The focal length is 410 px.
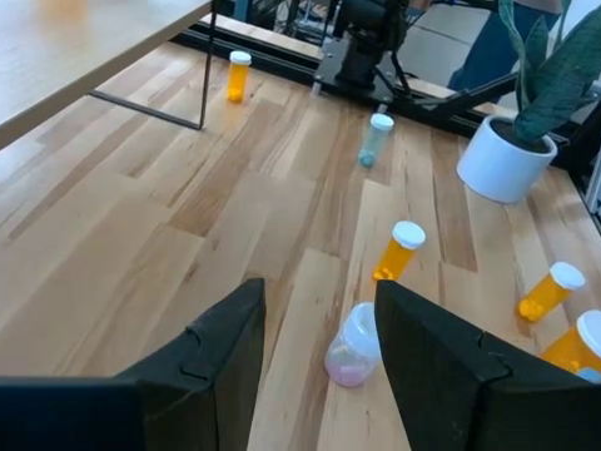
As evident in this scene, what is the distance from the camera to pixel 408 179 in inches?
20.27

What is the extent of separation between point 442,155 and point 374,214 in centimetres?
20.4

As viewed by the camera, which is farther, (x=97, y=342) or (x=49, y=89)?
(x=97, y=342)

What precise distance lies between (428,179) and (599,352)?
0.283m

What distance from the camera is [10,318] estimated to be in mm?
267

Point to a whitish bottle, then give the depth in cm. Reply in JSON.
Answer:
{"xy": [353, 348], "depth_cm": 26.3}

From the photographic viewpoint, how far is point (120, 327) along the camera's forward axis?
0.283 meters

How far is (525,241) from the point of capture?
1.572ft

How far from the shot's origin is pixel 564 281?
346mm

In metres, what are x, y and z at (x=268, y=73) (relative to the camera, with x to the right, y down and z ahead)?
(-0.051, -0.242, 0.646)

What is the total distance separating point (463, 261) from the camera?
42.6 centimetres

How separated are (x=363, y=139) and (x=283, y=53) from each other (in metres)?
0.232

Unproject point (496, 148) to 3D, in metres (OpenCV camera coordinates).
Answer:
(0.240, -0.094, 0.501)

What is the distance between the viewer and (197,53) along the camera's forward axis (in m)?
0.639

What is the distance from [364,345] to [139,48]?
10.13 inches

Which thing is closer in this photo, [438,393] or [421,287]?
[438,393]

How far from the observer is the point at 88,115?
0.452m

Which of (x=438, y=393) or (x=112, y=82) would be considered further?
(x=112, y=82)
